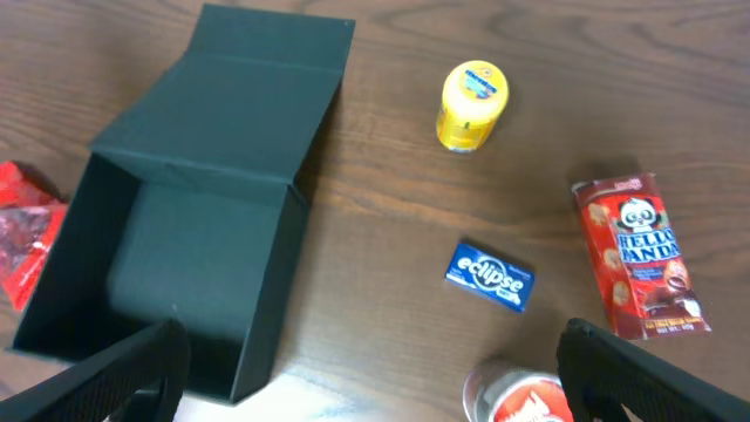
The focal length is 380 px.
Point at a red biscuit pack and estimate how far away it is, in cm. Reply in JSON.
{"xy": [652, 306], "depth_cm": 32.0}
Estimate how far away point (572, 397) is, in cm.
9.0
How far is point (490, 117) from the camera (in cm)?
33.5
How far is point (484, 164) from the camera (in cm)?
40.8
